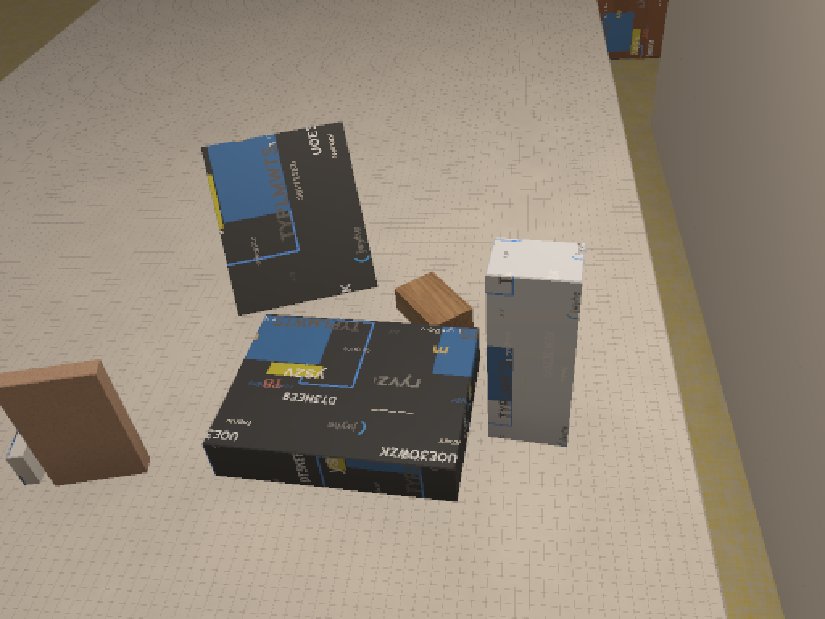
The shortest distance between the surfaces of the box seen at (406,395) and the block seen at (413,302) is 12mm.
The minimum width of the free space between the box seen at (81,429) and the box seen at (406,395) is 55mm.
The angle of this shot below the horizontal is 41°.
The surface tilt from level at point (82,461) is 90°.
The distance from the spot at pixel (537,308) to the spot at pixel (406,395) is 135mm.
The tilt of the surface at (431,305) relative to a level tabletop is 0°.
